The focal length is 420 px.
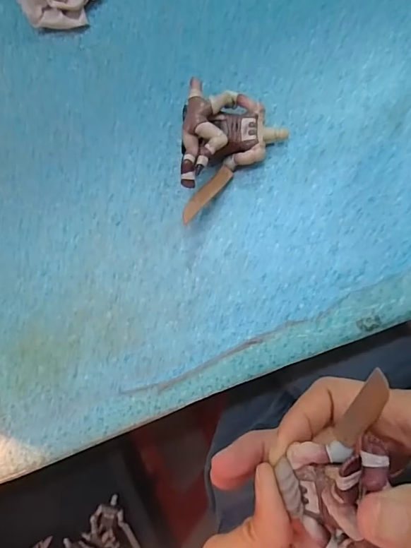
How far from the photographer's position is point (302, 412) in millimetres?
173

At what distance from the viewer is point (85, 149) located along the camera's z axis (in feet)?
0.877

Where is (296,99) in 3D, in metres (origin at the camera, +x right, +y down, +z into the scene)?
(0.054, -0.103, 0.249)

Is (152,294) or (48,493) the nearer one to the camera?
(152,294)

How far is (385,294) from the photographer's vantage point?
237mm

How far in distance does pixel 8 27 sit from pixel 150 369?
24.2 centimetres

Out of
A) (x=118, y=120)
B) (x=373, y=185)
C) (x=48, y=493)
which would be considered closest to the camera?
(x=373, y=185)

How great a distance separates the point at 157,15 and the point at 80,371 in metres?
0.227

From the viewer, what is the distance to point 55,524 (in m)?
0.602

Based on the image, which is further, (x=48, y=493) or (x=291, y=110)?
(x=48, y=493)

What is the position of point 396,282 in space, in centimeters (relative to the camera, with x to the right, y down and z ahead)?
(10.7, 0.5, 23.7)

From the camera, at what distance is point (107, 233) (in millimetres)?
262

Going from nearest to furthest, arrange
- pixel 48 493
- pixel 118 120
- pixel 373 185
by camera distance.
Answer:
pixel 373 185 < pixel 118 120 < pixel 48 493

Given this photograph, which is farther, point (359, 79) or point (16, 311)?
point (16, 311)

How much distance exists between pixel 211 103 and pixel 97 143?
0.082 m

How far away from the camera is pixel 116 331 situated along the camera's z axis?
0.257 meters

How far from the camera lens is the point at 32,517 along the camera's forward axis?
0.597 metres

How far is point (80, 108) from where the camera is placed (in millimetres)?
269

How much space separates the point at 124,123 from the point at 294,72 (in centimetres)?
10.8

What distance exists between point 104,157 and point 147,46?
0.244 feet

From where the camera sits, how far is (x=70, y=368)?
26.0cm

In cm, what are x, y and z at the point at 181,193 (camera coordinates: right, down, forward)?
(-1.5, -4.9, 25.7)

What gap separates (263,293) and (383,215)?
0.081m
